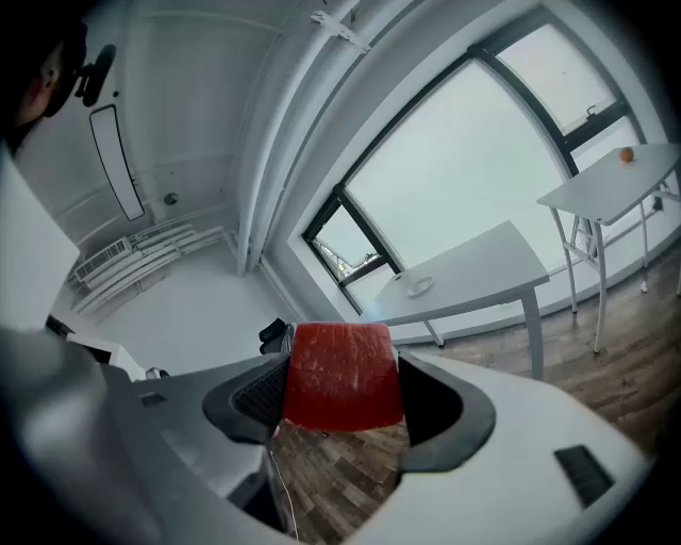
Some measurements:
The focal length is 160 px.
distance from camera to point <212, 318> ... 1999 millimetres
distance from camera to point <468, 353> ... 921 millimetres
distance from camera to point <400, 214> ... 1307 millimetres
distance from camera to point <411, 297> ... 722 millimetres
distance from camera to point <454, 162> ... 852 millimetres
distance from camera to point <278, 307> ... 2597 millimetres
